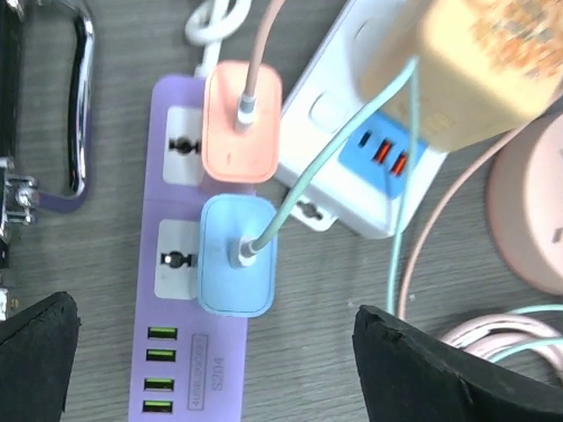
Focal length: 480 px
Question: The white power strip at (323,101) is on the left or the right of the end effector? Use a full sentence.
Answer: The white power strip at (323,101) lies to the gripper's right.

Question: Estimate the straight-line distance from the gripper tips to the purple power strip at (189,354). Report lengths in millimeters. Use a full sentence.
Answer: Distance from the claw tips to the purple power strip at (189,354) is estimated at 63 millimeters.

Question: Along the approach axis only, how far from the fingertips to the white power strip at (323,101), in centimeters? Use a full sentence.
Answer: Projected onto the approach axis, the distance from the fingertips to the white power strip at (323,101) comes to 11.2 centimeters.

